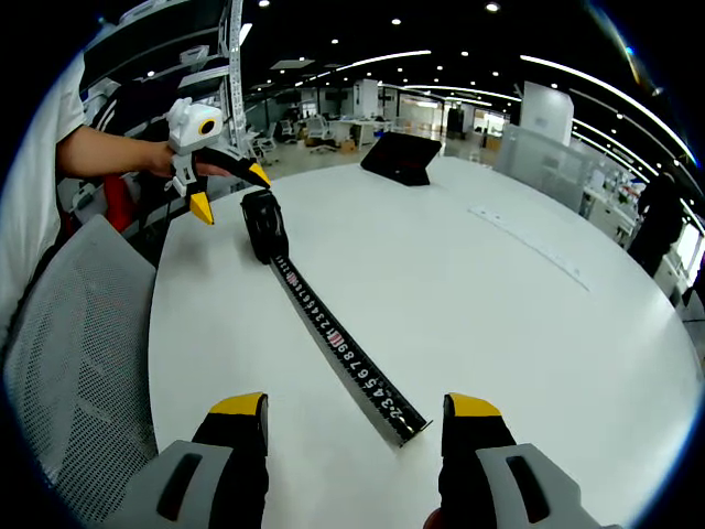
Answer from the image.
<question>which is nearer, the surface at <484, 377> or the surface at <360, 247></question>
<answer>the surface at <484, 377></answer>
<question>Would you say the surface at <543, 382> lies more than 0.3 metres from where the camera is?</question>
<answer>nope</answer>
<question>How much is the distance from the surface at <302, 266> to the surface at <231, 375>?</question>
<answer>0.157 metres</answer>
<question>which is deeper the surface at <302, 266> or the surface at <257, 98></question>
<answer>the surface at <257, 98></answer>
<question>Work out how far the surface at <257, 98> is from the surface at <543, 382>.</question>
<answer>6.037 metres</answer>
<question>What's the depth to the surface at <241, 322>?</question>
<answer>0.217 metres</answer>
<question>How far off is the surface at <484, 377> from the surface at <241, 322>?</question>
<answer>0.238 metres</answer>
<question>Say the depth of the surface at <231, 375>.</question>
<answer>0.172 metres</answer>
